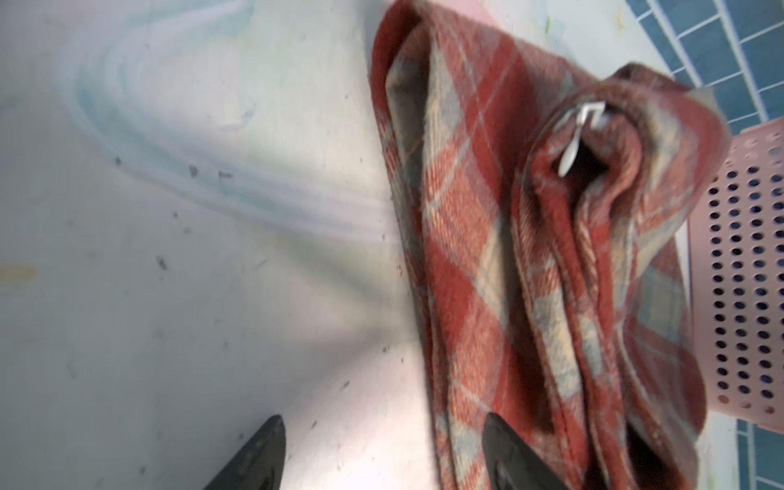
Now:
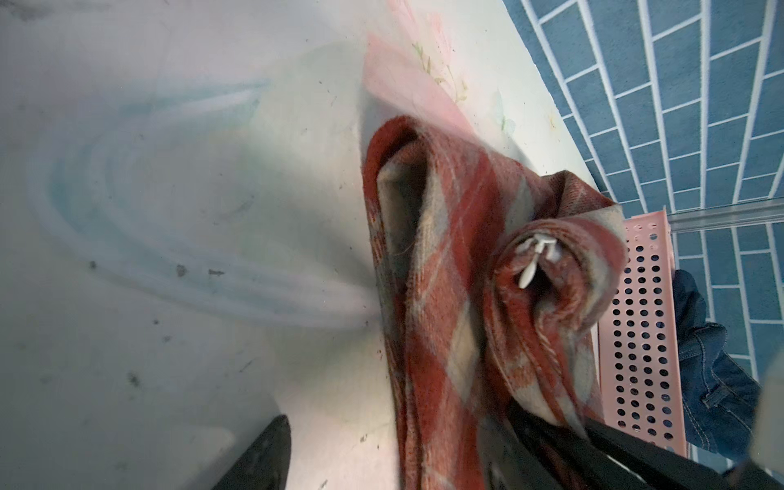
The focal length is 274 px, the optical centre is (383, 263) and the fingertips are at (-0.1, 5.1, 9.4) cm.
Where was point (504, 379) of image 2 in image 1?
[524, 287]
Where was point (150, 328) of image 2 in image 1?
[170, 220]
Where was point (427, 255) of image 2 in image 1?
[436, 148]
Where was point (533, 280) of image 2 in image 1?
[575, 164]
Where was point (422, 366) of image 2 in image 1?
[441, 274]
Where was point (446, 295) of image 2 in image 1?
[469, 203]
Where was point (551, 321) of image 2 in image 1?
[599, 205]
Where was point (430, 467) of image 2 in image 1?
[456, 379]
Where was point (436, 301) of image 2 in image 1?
[455, 207]
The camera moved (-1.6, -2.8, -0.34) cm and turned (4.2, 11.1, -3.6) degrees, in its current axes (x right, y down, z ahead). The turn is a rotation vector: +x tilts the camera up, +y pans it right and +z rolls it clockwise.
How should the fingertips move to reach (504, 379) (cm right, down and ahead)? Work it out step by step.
Same point in image 1: (524, 287)
Lens distortion: small, but non-square pixels can throw off triangulation
Depth by eye ≈ 12.0 cm
Right of the camera ≈ 5.3 cm
Down from the camera ≈ 4.7 cm
From the fingertips = (right, down, depth) - fingertips = (5.3, 4.7, 12.0) - (-0.1, 5.1, 9.4) = (5.4, -0.4, 2.6) cm
Would the fingertips close on that exact spot? no
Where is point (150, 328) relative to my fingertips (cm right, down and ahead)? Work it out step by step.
Same point in image 1: (170, 220)
Lens distortion: small
With the camera's turn undone = (170, 220) rotated by (-4.2, -11.1, 3.6) degrees = (75, 216)
Shift in y = 216 - 328 = -112 px
Pixels from centre = 216 - 263 = -47 px
Depth = (focal length · move down - pixels from centre · move ahead) / shift = (274 · (-2.8) - (-47) · (-0.34)) / (-112) = (-767.2 - 15.98) / (-112) = -783.18 / (-112) = 7.0 cm
Right of the camera ≈ -5.9 cm
Down from the camera ≈ 1.5 cm
From the fingertips = (right, down, depth) - fingertips = (-5.9, 1.5, 7.0) - (-0.1, 5.1, 9.4) = (-5.8, -3.6, -2.4) cm
Would the fingertips close on that exact spot? no
